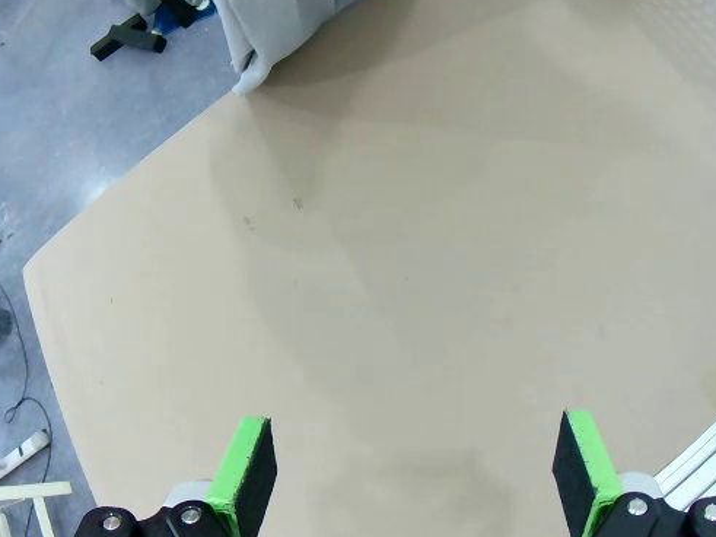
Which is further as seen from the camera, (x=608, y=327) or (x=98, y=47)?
(x=98, y=47)

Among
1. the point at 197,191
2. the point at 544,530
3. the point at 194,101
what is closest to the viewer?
the point at 544,530

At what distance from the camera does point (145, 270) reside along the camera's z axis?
0.561 m

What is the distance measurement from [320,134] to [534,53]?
9.68 inches

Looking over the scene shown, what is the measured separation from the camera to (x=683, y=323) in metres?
0.397

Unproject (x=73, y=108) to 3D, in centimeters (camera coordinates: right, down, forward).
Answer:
(-123.1, -69.4, 198.5)

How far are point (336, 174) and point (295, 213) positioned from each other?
57 millimetres

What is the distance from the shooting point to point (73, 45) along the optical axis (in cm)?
213.1

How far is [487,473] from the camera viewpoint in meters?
0.413

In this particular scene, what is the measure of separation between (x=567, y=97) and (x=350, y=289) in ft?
0.948

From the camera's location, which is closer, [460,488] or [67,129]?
[460,488]

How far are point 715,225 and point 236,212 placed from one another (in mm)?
480

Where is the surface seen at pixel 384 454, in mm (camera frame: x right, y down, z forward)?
(24, 162, 441)

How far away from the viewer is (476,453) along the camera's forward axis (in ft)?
1.380

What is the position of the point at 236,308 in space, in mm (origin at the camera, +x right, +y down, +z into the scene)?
(-121, 40, 516)

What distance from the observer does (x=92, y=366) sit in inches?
21.56

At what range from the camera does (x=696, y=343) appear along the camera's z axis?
0.389 m

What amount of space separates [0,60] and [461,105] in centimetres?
298.7

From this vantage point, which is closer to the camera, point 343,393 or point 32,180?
point 343,393

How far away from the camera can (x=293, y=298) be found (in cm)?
50.2

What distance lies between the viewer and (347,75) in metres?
0.556

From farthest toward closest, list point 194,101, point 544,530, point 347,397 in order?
point 194,101 → point 347,397 → point 544,530

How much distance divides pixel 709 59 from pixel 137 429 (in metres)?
0.733
